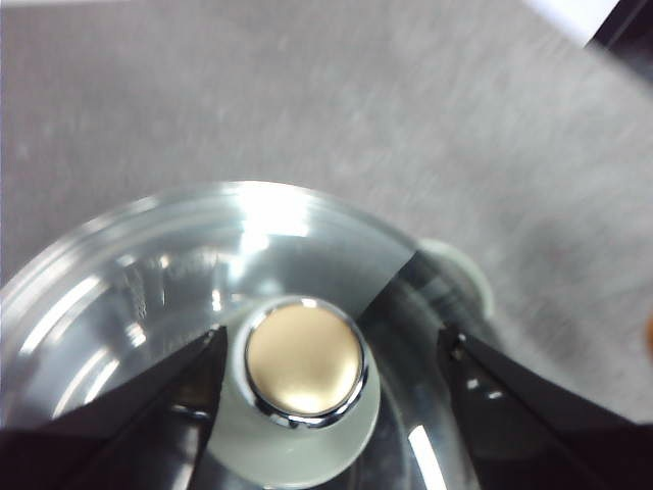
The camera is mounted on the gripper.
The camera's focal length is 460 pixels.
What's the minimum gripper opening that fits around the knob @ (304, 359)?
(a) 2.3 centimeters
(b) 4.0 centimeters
(b) 4.0 centimeters

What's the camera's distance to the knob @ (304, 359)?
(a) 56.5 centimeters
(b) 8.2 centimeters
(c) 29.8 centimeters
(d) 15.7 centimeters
(d) 15.7 centimeters

